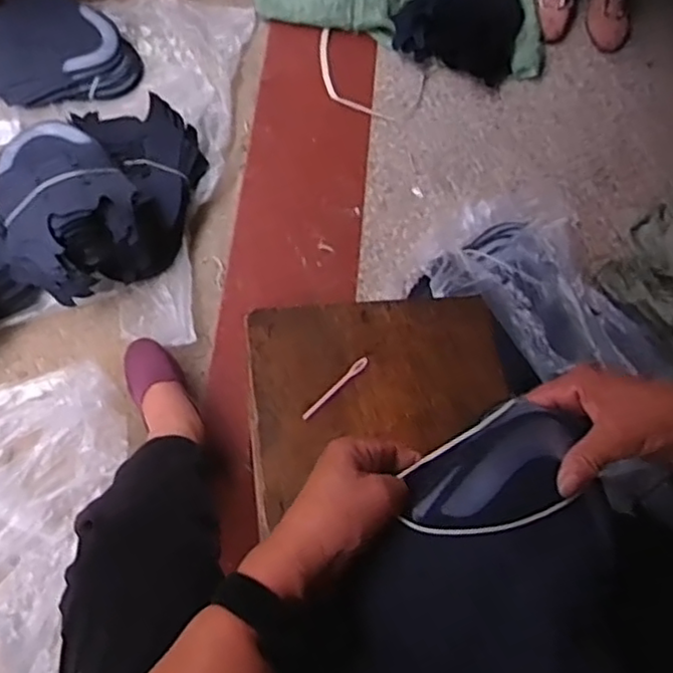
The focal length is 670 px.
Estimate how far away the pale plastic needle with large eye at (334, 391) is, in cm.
57.9
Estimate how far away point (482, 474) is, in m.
0.416
